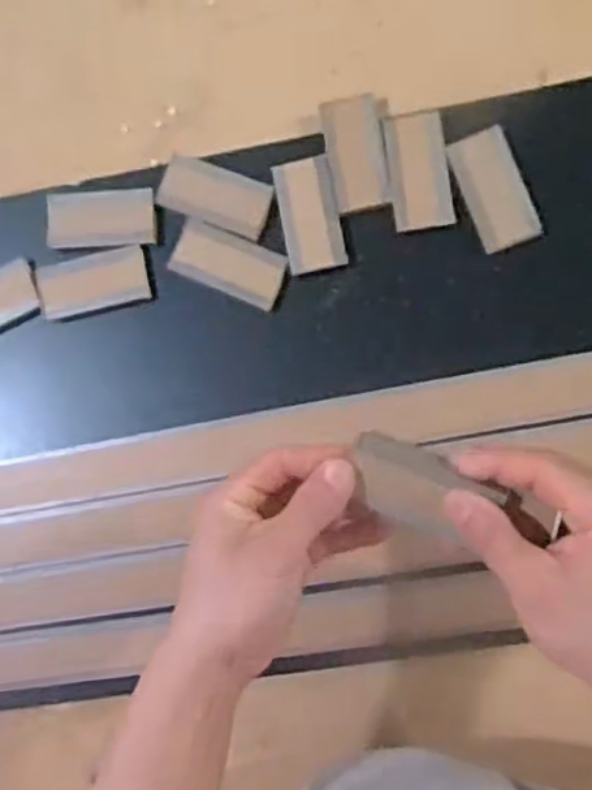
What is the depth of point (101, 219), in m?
0.584
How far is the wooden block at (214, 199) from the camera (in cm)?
57.9
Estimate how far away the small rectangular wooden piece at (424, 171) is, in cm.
56.6
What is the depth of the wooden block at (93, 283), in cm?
59.2
